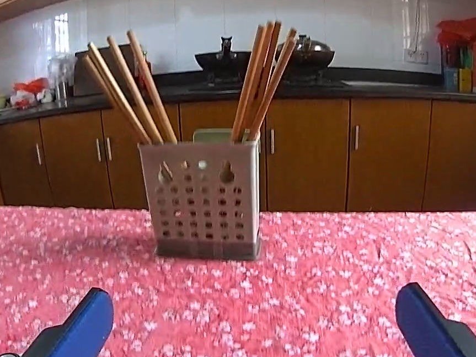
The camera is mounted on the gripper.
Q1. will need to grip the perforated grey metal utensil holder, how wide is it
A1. 12.8 centimeters.

